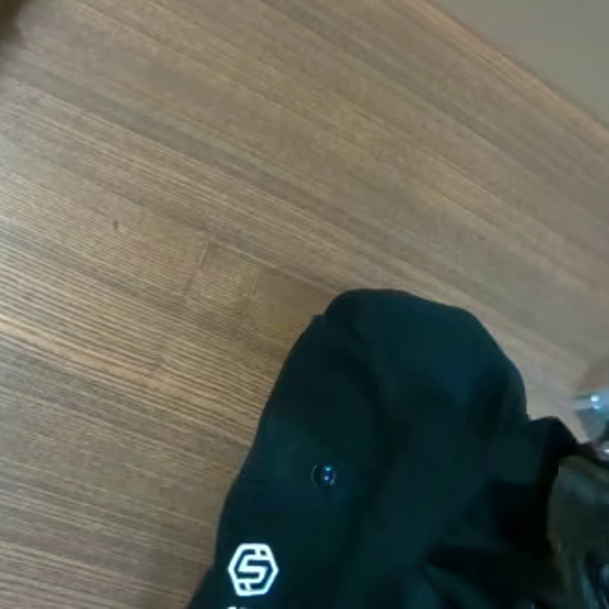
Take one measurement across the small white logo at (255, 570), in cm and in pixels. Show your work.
Physical span: about 2.2 cm
Opposite edges: (229, 570), (278, 570)
Span in pixels = 278 - 229 = 49 px
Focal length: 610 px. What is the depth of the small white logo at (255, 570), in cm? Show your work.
Distance = focal length * physical span / span in pixels = 610 * 2.2 / 49 = 27.4 cm
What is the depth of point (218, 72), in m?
0.397
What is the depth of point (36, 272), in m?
0.319
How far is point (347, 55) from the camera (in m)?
0.447
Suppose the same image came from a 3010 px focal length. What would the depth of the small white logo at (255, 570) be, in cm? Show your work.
Distance = focal length * physical span / span in pixels = 3010 * 2.2 / 49 = 135.1 cm
